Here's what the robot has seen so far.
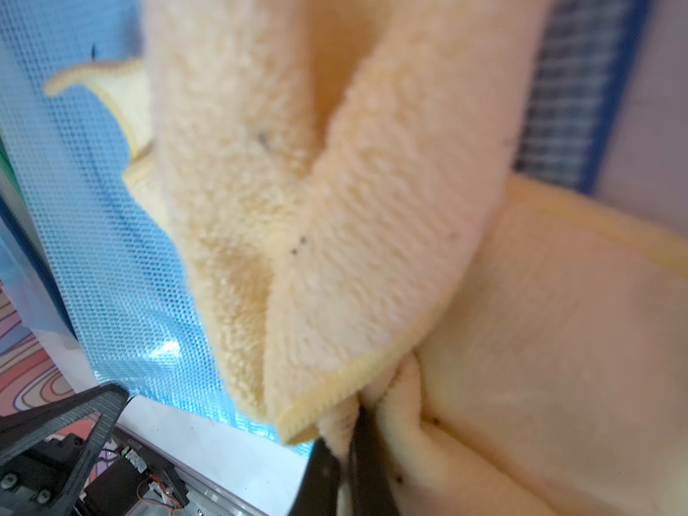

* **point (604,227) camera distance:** 54 mm
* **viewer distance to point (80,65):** 109 mm
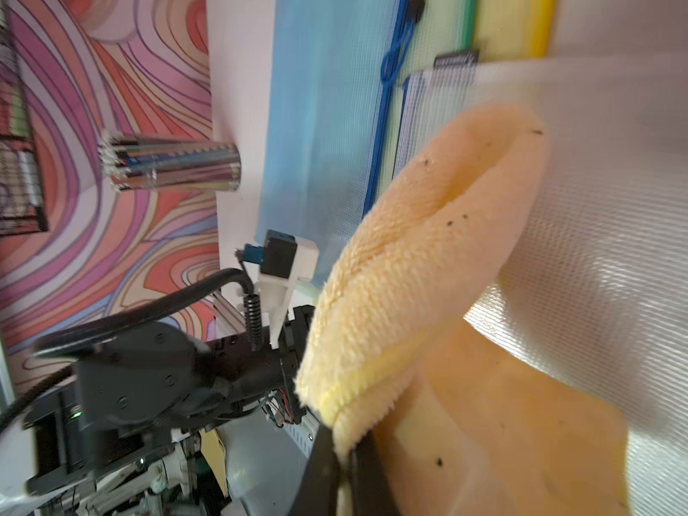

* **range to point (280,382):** 278 mm
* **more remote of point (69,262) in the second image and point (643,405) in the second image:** Point (69,262) in the second image
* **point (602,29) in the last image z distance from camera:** 161 mm
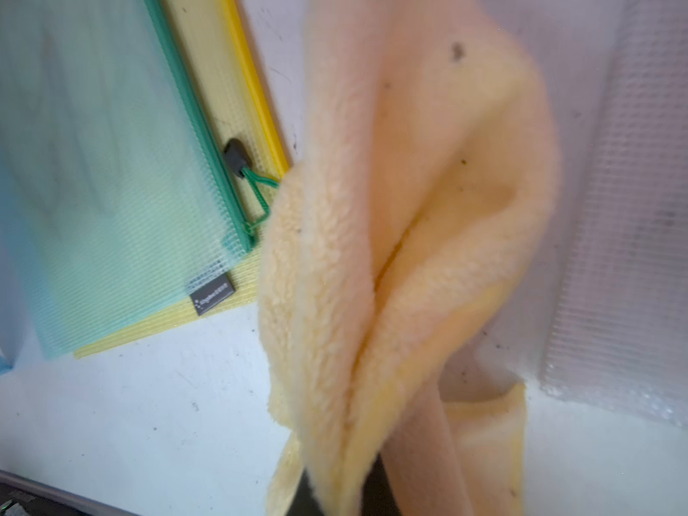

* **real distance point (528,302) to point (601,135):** 60 mm
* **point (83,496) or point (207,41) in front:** Point (207,41)
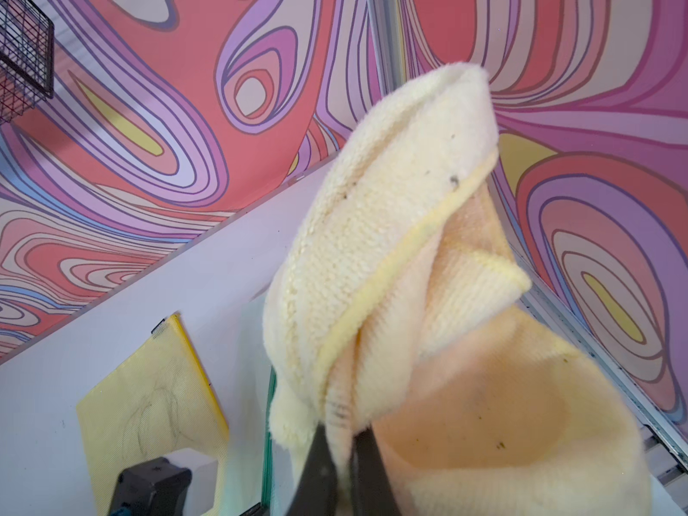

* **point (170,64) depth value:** 458 mm
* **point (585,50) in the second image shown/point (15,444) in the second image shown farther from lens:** Point (15,444) in the second image shown
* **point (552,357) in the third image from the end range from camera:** 197 mm
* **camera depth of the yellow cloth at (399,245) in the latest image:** 75 mm
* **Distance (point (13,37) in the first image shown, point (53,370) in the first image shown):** 698 mm
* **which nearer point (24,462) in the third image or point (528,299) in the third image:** Point (528,299) in the third image
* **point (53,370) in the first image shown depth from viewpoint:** 583 mm
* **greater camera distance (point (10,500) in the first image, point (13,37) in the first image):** Point (10,500) in the first image
